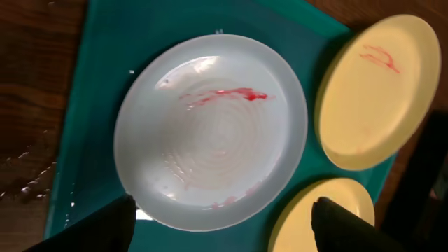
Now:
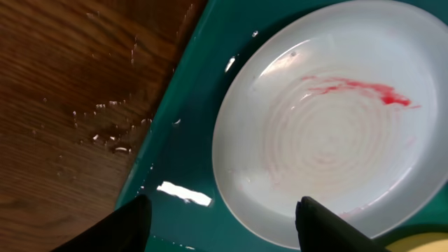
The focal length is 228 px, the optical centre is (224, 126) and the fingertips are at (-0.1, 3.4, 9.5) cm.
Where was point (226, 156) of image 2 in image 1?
[136, 174]
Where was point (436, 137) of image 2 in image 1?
[291, 115]
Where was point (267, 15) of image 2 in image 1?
[135, 55]
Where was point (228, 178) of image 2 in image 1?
[144, 191]
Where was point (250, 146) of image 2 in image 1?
[155, 160]
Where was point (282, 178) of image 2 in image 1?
[191, 177]
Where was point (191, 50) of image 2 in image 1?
[75, 97]
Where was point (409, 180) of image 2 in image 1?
[285, 149]
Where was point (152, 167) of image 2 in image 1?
[74, 203]
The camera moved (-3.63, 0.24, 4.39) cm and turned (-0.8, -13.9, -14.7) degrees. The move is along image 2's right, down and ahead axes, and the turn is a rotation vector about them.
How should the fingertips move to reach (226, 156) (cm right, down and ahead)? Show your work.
In image 1: (136, 174)
Lens distortion: small
Corrected for the turn = (136, 174) rotated by (0.8, 13.9, 14.7) degrees = (187, 152)
Disparity in x = 187 - 226 = -39 px
Pixels from centre = 187 - 224 = -37 px
Depth = (focal length × move right - pixels from centre × move ahead) / disparity = (228 × (-3.63) - (-37) × 4.39) / (-39) = (-827.64 - (-162.43)) / (-39) = -665.21 / (-39) = 17.1 cm
Right of the camera = (x - centre x) × depth / focal length = (226 - 224) × 17.1 / 228 = 0.2 cm
Down from the camera = (y - centre y) × depth / focal length = (156 - 126) × 17.1 / 228 = 2.2 cm
From the fingertips = (right, down, depth) - fingertips = (0.2, 2.2, 17.1) - (-0.1, 3.4, 9.5) = (0.3, -1.2, 7.6) cm
Is that point where the fingertips would close? no
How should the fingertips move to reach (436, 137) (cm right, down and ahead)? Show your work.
In image 1: (291, 115)
Lens distortion: small
Corrected for the turn = (291, 115) rotated by (0.8, 13.9, 14.7) degrees = (358, 137)
Disparity in x = 358 - 436 = -78 px
Pixels from centre = 358 - 224 = 134 px
Depth = (focal length × move right - pixels from centre × move ahead) / disparity = (228 × (-3.63) - 134 × 4.39) / (-78) = (-827.64 - 588.26) / (-78) = -1415.9 / (-78) = 18.2 cm
Right of the camera ≈ 17.1 cm
Down from the camera ≈ 0.9 cm
From the fingertips = (right, down, depth) - fingertips = (17.1, 0.9, 18.2) - (-0.1, 3.4, 9.5) = (17.2, -2.5, 8.7) cm
Is that point where the fingertips would close? no
